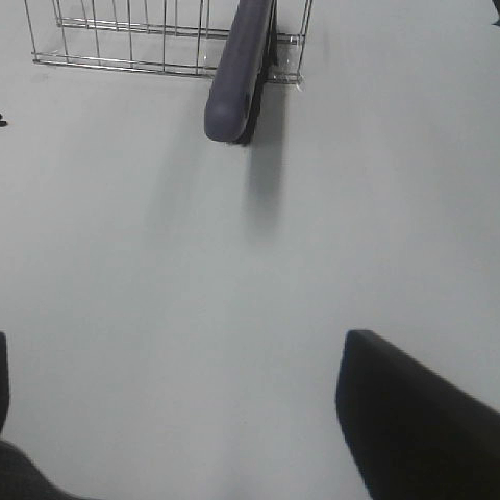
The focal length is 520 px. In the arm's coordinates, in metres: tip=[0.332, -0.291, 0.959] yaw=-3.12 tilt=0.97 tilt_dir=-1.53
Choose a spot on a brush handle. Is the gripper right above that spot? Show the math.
Brush handle: pixel (241, 73)
Spot straight below the gripper: below the image
Error right in the image ~ 0.048 m
Error up in the image ~ 0.249 m
Image right, in the arm's axes = (cos(yaw), sin(yaw)) = (cos(-3.12), sin(-3.12)) = (-1.000, -0.022)
Image up, in the arm's axes = (-sin(yaw), cos(yaw)) = (0.022, -1.000)
Move = error right * image right + error up * image up = 0.048 * (-1.000, -0.022) + 0.249 * (0.022, -1.000) = (-0.043, -0.250) m
Goal = tip + move = (0.332, -0.291) + (-0.043, -0.250) = (0.289, -0.541) m
Length of the move = sqrt((-0.043)**2 + (-0.250)**2) = 0.254 m
Lined up (within 0.02 m)? 0.254 >= 0.02, so no
